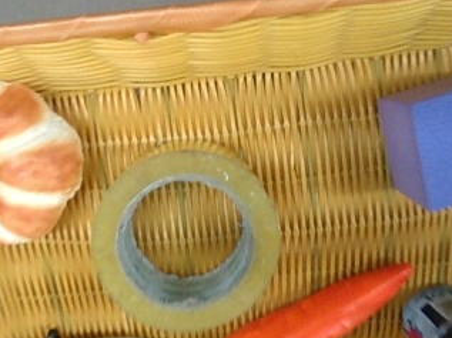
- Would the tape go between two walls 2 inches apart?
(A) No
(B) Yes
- (A)
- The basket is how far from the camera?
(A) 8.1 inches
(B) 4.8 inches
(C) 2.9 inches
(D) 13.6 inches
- (D)
